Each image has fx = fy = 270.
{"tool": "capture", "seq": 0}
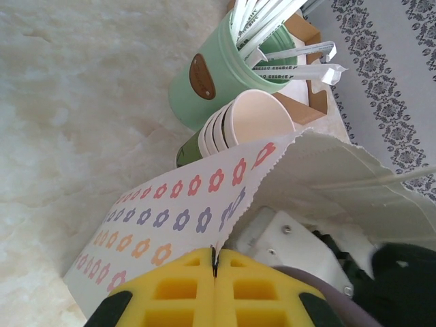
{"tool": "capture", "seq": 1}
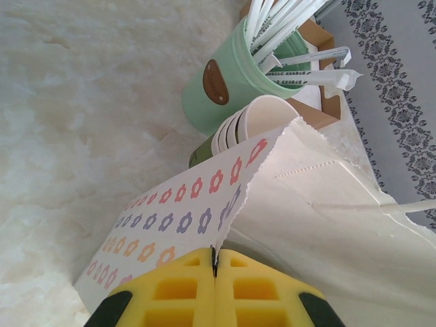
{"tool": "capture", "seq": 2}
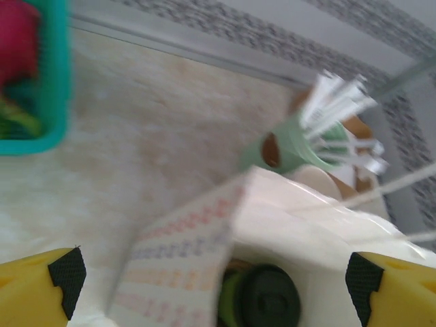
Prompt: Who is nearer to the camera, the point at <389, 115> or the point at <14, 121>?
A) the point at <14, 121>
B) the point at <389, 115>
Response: A)

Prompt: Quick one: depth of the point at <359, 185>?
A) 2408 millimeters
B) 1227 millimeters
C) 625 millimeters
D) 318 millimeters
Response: C)

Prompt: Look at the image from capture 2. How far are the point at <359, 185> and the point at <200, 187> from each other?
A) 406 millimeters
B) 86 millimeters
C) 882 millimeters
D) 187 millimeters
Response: A)

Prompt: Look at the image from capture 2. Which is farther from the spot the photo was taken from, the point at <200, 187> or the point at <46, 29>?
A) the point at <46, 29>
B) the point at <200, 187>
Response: B)

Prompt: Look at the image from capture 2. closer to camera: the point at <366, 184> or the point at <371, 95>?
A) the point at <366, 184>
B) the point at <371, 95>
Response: A)

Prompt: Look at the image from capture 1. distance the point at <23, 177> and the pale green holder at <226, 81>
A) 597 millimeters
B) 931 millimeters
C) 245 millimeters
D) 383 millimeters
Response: C)

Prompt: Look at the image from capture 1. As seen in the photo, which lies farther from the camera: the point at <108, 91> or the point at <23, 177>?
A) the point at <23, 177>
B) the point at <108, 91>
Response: B)

